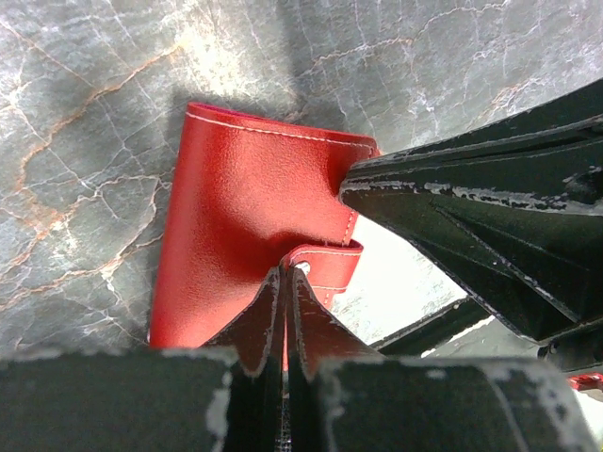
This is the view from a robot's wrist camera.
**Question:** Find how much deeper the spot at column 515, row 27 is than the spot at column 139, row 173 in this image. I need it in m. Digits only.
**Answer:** 0.041

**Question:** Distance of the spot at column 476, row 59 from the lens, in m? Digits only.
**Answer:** 0.169

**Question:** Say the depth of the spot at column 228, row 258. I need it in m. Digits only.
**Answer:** 0.142

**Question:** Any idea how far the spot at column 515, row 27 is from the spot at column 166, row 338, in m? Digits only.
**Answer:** 0.189

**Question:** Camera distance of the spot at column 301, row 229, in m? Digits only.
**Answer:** 0.150

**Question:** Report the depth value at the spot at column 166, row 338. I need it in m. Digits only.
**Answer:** 0.151

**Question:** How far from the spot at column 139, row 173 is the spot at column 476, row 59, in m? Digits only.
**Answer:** 0.140

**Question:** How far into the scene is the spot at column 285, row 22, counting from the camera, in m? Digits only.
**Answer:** 0.129

